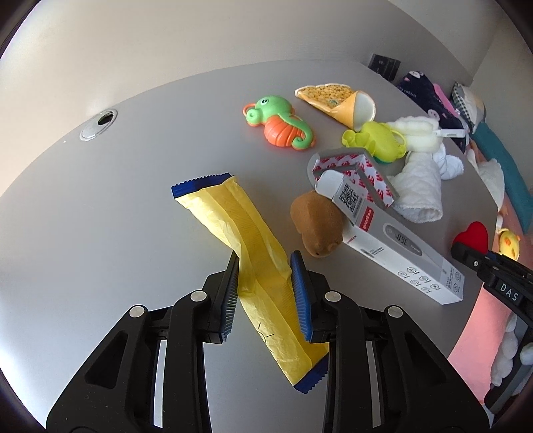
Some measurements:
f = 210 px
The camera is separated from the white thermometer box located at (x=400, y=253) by 12.7 centimeters.
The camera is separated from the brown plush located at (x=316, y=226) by 12.5 centimeters.
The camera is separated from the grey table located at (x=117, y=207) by 14.5 centimeters.
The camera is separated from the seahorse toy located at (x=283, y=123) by 17.9 centimeters.
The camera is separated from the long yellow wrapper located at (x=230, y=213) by 11.4 centimeters.
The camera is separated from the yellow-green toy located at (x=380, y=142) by 18.3 centimeters.
